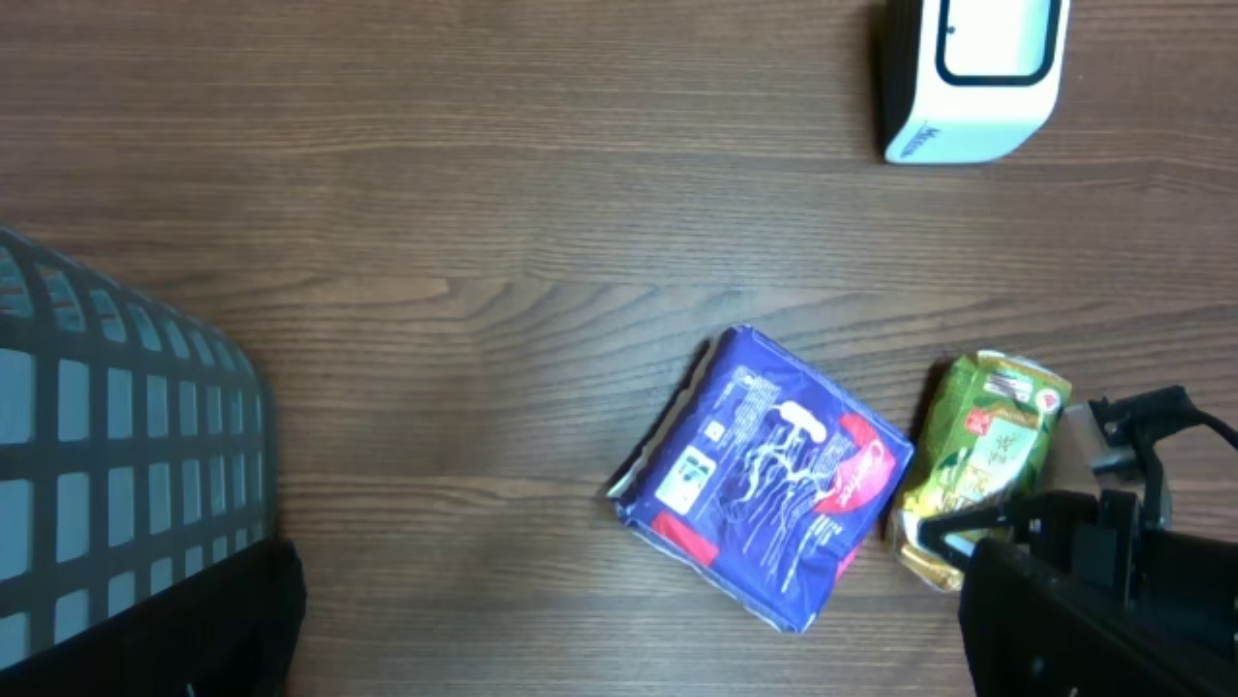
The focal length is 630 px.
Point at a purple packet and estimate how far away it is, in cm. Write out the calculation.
Pixel: (755, 490)
Edges: (700, 572), (830, 382)
Apparent span = sqrt((830 - 700)^2 + (572 - 382)^2) = 230 px
Real span: about 12.6 cm
Distance = focal length * real span / apparent span = 630 * 12.6 / 230 = 34.5 cm
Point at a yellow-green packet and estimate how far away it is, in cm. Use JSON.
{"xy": [999, 397], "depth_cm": 37.2}
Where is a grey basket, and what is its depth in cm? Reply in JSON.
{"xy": [136, 397], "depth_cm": 23.1}
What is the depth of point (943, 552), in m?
0.358
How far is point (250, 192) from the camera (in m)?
0.400
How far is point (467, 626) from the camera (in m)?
0.379
